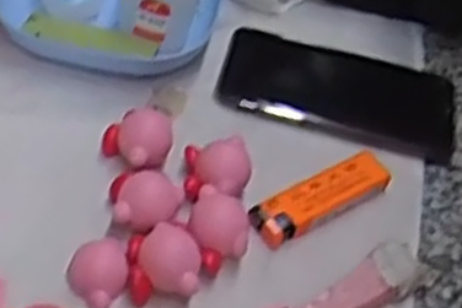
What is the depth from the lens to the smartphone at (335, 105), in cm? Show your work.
Opposite edges: (224, 60), (455, 125)
Physical size across the line of sight ≈ 14.3 cm
Apparent size = √((455 − 224)² + (125 − 60)²) = 240 px
Focal length ≈ 920 px
Depth = focal length × physical size ÷ apparent size = 920 × 14.3 ÷ 240 = 54.8 cm
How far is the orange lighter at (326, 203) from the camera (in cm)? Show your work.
Opposite edges: (257, 231), (382, 164)
Physical size across the line of sight ≈ 7.4 cm
Apparent size = √((382 − 257)² + (231 − 164)²) = 142 px
Depth = focal length × physical size ÷ apparent size = 920 × 7.4 ÷ 142 = 47.9 cm
